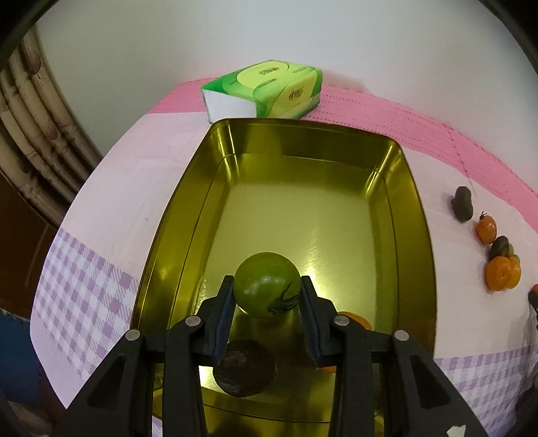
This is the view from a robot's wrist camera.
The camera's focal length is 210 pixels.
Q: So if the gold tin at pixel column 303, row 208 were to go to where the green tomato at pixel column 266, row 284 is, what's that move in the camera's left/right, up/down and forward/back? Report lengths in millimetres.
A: 32 mm left, 44 mm down, 79 mm back
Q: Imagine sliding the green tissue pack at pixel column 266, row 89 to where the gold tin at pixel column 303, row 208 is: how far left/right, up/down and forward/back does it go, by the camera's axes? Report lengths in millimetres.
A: 32 mm right, 126 mm down, 1 mm back
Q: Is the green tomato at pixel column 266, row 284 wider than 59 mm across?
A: no
